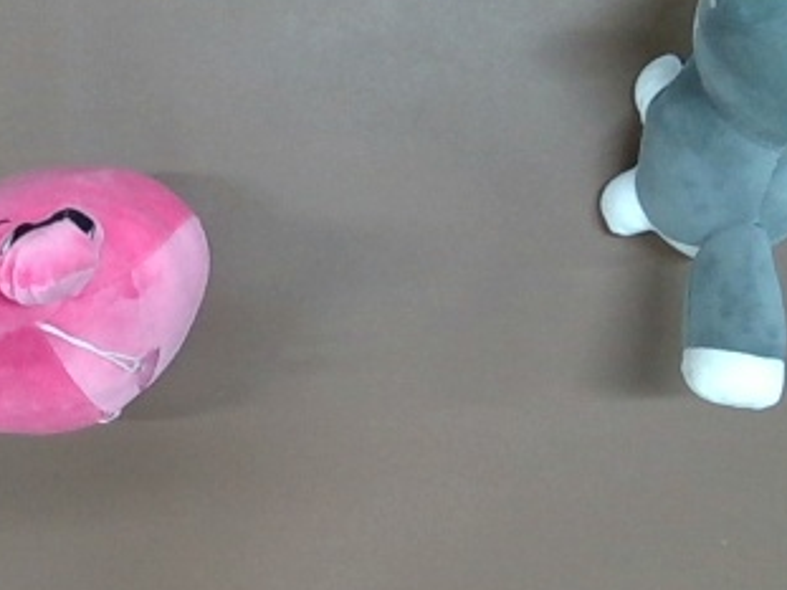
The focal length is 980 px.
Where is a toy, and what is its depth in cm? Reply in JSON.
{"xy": [39, 302], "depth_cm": 44.3}
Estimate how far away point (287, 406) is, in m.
0.638
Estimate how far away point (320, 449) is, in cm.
64.2
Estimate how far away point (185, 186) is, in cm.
61.4
